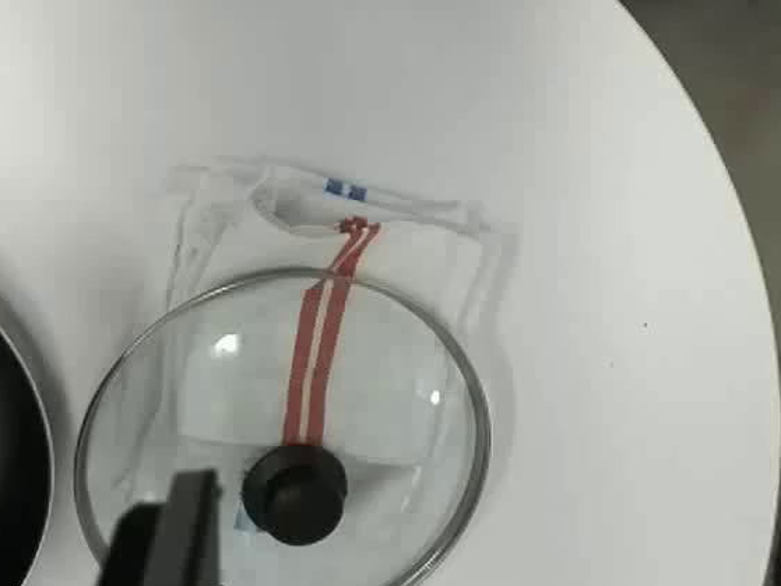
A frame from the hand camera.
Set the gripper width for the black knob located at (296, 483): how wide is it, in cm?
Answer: 6.0cm
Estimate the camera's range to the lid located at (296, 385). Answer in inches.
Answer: 23.4in
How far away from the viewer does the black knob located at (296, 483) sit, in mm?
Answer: 580mm
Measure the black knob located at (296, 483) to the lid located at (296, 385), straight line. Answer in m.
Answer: 0.057m
